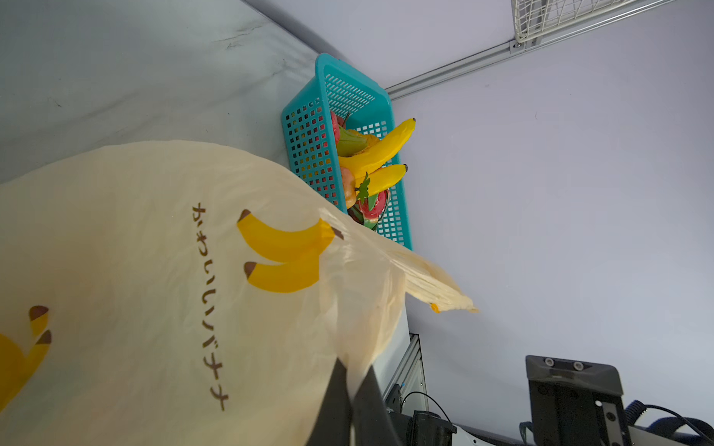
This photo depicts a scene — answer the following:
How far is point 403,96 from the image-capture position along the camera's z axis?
0.779 m

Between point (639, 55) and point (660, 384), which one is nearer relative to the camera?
point (639, 55)

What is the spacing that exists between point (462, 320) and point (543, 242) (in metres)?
0.303

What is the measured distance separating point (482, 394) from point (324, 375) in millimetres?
863

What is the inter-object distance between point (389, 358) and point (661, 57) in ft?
2.793

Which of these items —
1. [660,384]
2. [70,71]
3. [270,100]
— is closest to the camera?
[70,71]

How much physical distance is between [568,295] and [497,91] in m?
0.515

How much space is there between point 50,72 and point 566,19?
2.732ft

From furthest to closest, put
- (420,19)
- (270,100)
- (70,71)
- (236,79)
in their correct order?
(420,19) → (270,100) → (236,79) → (70,71)

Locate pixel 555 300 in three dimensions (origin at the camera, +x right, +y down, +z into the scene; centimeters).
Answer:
(50.8, 18.6, 67.3)

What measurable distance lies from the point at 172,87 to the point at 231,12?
146 mm

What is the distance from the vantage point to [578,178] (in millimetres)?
617

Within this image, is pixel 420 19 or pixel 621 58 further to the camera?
pixel 621 58

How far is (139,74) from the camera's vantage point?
9.45 inches

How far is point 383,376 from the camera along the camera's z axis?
63.4cm

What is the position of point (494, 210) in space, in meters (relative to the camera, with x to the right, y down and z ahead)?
(0.375, -0.033, 0.708)

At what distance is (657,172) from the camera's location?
55.5 centimetres

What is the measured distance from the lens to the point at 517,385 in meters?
0.742

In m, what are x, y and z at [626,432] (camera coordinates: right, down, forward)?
(0.214, 0.155, 0.210)

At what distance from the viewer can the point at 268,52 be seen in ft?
1.263

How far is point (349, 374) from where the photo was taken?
0.260 feet

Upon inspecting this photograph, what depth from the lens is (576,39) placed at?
0.584 m

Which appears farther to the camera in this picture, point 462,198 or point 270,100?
point 462,198
